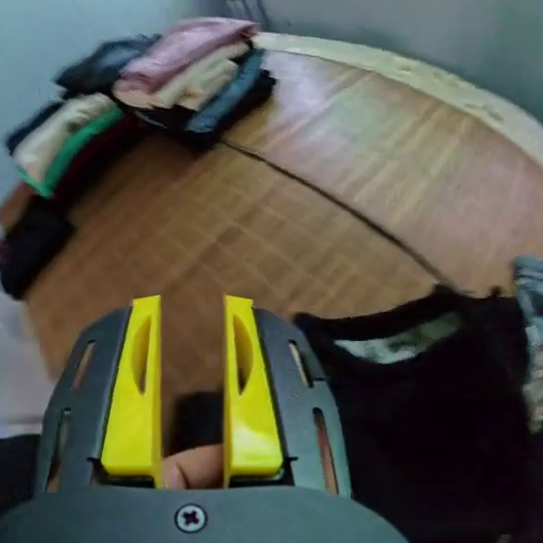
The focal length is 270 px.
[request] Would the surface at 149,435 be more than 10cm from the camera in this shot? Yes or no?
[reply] No.
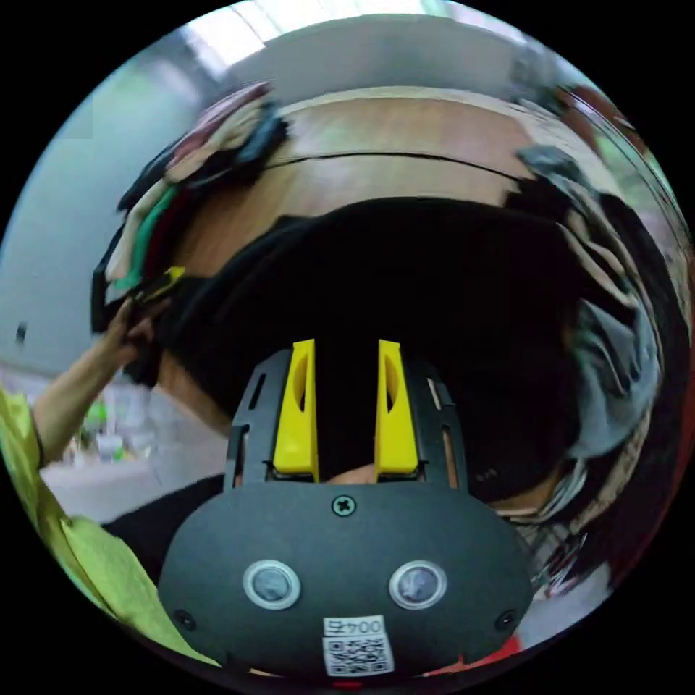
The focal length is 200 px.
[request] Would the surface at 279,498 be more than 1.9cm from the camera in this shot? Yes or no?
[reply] Yes.
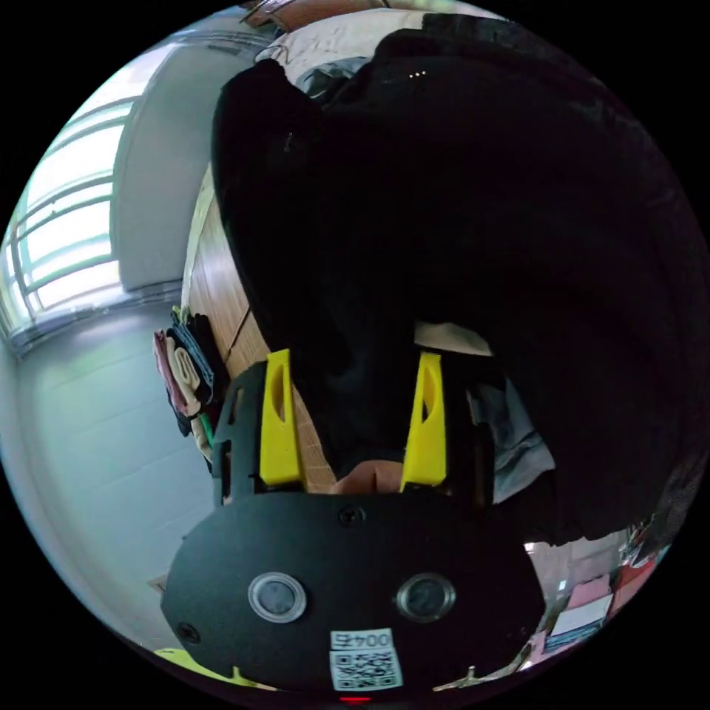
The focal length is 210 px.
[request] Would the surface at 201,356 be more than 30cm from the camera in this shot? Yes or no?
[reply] Yes.
